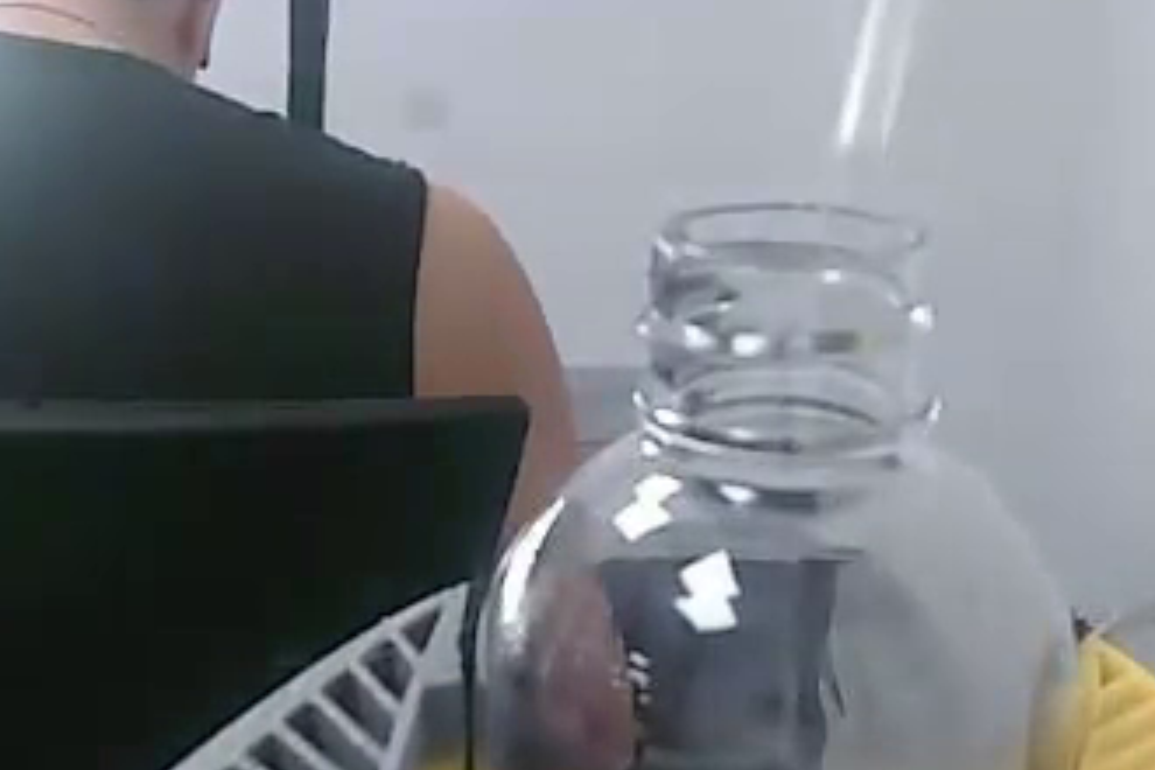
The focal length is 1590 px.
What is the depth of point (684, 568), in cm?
11.1
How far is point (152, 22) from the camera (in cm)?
84.7
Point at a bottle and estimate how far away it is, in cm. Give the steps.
Pixel: (778, 631)
Endpoints: (477, 698), (1072, 698)
Span in the image = 1072 - 477 = 595 px
Real span ≈ 4.4 cm
Depth = focal length * real span / span in the image = 1590 * 4.4 / 595 = 11.8 cm
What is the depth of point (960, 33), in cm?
195.5
